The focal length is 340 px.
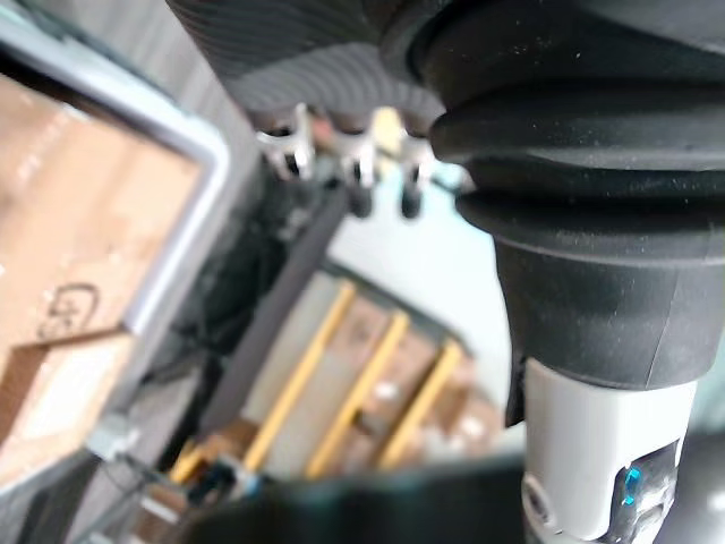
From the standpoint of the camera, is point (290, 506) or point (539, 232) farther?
point (290, 506)

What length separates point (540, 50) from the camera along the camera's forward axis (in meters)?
0.052

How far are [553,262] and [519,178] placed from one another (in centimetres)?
1.7

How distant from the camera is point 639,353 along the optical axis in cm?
6.5

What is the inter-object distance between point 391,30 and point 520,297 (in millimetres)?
59

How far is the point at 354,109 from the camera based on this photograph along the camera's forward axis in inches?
3.85

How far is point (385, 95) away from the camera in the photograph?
91 millimetres

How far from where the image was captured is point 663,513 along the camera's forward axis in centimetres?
9.9

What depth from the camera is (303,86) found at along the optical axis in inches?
3.53

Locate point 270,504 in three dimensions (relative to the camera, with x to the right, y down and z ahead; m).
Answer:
(-0.045, 0.098, 0.151)

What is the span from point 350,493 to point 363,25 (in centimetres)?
16.8

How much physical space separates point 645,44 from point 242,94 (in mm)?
89

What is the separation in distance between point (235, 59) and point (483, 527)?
7.28 inches

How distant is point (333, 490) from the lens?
0.504 feet

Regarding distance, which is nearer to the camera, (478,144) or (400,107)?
(478,144)

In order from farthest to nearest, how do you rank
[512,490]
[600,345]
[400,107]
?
[512,490], [400,107], [600,345]

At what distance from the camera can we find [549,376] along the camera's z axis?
7.6 cm

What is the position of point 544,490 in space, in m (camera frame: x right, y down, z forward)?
(0.051, 0.062, 0.102)

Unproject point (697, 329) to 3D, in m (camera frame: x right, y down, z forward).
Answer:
(0.057, 0.009, 0.061)

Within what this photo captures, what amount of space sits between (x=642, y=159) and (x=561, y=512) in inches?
3.91

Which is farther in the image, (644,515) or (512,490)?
(512,490)

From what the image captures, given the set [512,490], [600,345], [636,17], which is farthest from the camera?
[512,490]

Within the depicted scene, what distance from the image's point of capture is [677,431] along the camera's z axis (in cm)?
7.5
